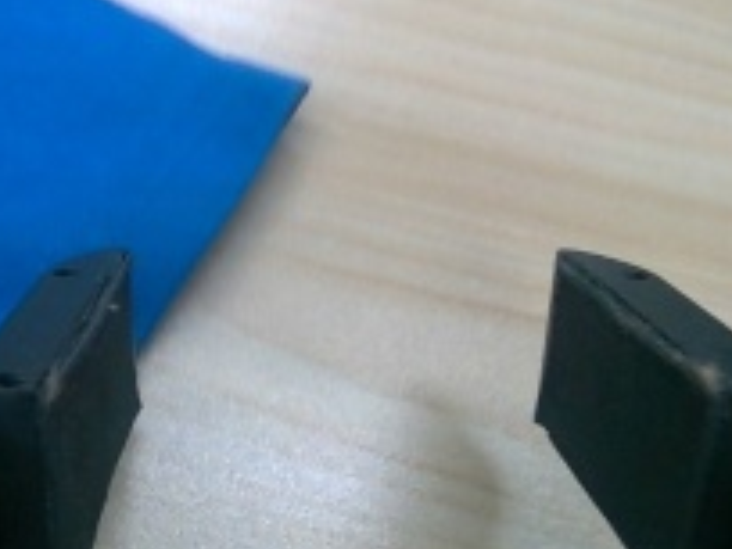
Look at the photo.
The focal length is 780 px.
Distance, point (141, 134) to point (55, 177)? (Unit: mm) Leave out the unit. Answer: 16
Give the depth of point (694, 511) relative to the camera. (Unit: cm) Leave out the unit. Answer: 7.2
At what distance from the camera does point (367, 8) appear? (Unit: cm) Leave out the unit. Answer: 15.9
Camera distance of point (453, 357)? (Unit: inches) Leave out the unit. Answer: 5.0
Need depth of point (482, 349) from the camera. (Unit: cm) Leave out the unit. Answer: 12.9
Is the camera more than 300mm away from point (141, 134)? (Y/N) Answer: N
